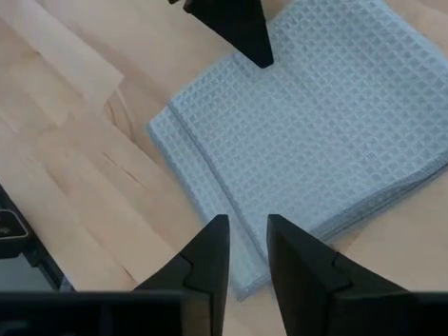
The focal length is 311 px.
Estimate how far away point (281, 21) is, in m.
0.265
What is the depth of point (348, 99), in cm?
23.6
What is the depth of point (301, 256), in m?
0.076
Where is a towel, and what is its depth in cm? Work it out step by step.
Pixel: (330, 124)
Endpoints: (191, 199), (433, 45)
Size in pixels = √((433 - 191)² + (199 - 45)²) = 287 px
Physical size ≈ 21.5 cm
Distance = focal length · physical size / size in pixels = 311 · 21.5 / 287 = 23.3 cm
